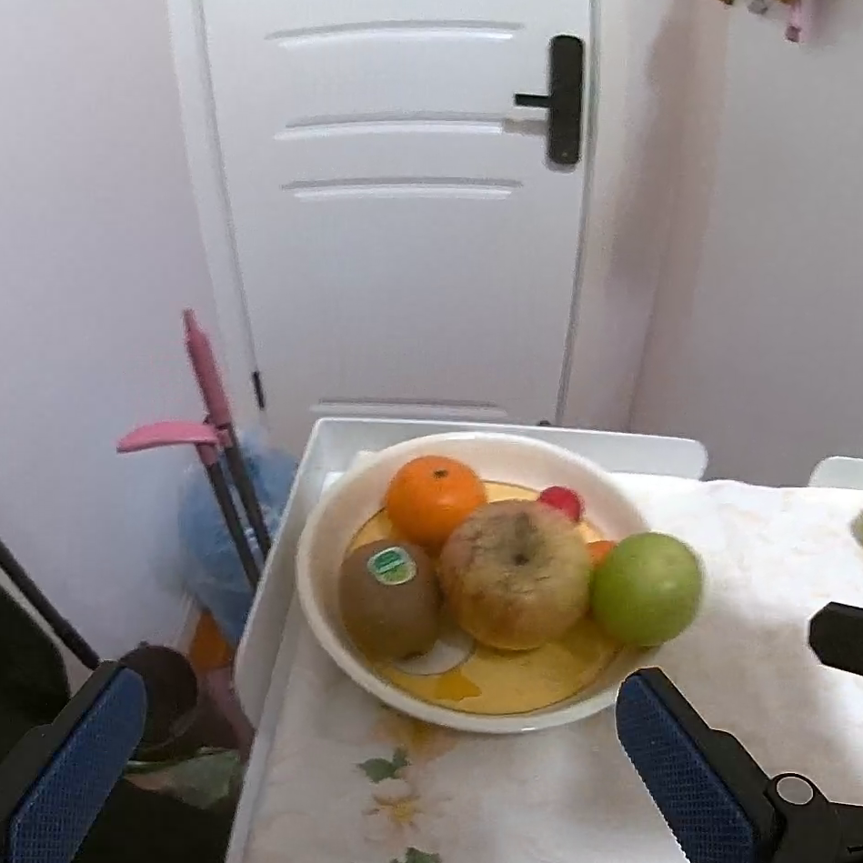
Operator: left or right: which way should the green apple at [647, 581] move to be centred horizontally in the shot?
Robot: Left
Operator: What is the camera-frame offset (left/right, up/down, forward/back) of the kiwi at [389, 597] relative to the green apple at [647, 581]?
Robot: Left by 4.2 in, down by 0.4 in and forward by 1.5 in
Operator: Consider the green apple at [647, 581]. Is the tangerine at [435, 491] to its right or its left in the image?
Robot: Left
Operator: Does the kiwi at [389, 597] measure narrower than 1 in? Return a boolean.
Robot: False
